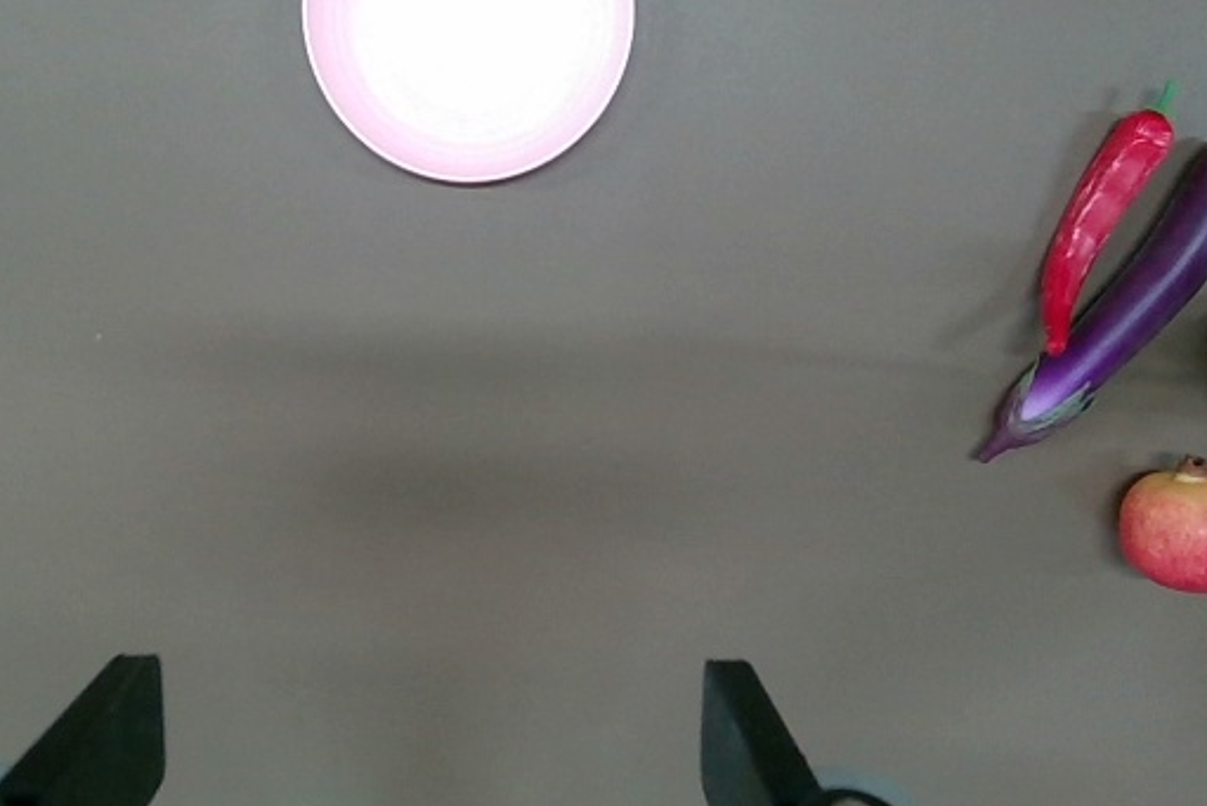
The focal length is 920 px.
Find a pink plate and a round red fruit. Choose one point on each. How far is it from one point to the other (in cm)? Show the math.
Pink plate: at (471, 8), depth: about 55.4 cm
Round red fruit: at (1182, 530), depth: about 56.9 cm
Offset in the image plane: about 54.9 cm
Depth offset = 56.9 - 55.4 = 1.5 cm
Straight-line distance = sqrt(offset in the image plane^2 + depth offset^2) = sqrt(54.9^2 + 1.5^2) = 54.9 cm
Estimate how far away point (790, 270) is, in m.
0.593
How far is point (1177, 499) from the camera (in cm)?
57.5
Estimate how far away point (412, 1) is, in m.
0.553
